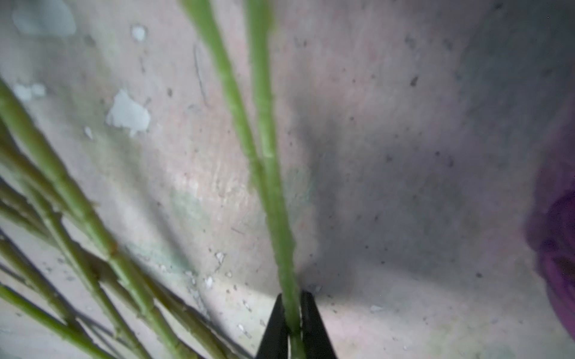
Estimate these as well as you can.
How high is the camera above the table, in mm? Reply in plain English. The camera is 72 mm above the table.
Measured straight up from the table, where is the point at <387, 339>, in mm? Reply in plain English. Relative to the table, the height of the point at <387, 339> is 0 mm.
